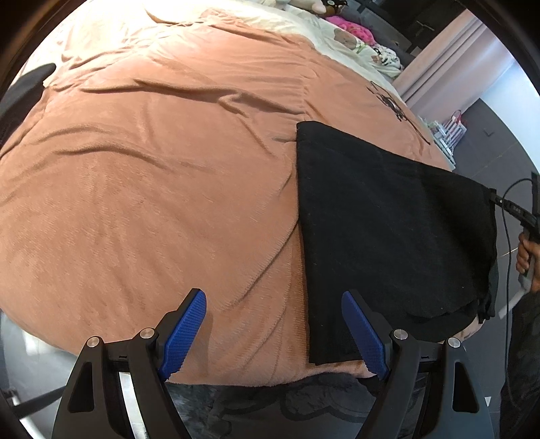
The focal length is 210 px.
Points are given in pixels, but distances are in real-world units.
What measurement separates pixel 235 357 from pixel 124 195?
0.511ft

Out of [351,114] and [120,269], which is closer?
[120,269]

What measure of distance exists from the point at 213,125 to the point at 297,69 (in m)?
0.349

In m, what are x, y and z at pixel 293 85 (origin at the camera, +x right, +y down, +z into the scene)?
(0.046, -0.300, 0.343)

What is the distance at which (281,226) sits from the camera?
0.187m

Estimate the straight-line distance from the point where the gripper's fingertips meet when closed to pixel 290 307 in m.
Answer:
0.042

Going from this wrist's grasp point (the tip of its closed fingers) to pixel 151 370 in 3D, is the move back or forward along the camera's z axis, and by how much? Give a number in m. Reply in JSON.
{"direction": "back", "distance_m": 0.081}

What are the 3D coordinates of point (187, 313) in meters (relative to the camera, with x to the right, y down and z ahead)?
(-0.040, 0.037, 0.089)

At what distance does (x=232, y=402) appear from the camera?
126 millimetres

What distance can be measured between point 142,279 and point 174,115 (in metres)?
0.192

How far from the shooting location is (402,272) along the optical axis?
198 millimetres

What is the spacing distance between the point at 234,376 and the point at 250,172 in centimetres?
18.4

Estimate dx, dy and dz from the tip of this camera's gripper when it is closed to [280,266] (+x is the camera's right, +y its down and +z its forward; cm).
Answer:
(0.8, -0.8, 4.2)

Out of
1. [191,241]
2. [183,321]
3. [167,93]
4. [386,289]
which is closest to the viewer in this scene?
[183,321]

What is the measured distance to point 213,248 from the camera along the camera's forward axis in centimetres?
15.7

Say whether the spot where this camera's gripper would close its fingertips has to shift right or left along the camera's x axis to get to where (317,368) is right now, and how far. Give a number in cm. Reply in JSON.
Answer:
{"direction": "right", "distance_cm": 3.9}

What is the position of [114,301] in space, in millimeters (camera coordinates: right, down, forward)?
(-108, 47, 110)

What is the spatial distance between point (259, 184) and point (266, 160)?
3.7cm

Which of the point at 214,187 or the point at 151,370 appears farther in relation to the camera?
the point at 214,187

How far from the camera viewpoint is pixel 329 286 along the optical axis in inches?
6.28

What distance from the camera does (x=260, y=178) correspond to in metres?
0.204

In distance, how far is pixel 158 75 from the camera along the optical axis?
223 mm

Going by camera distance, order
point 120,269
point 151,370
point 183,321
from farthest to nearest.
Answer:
point 120,269
point 183,321
point 151,370

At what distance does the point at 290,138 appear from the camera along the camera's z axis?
252 millimetres

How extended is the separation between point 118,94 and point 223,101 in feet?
0.510

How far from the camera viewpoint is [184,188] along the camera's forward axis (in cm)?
16.9

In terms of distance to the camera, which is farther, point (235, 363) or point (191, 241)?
point (191, 241)
